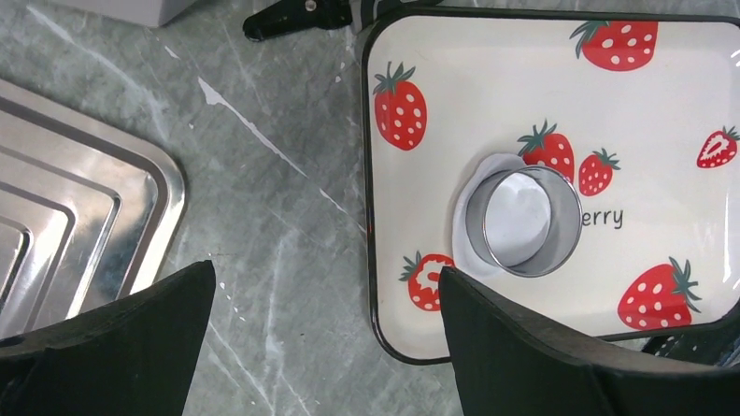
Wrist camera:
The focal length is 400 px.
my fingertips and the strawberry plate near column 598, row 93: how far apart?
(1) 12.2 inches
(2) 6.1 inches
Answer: 1
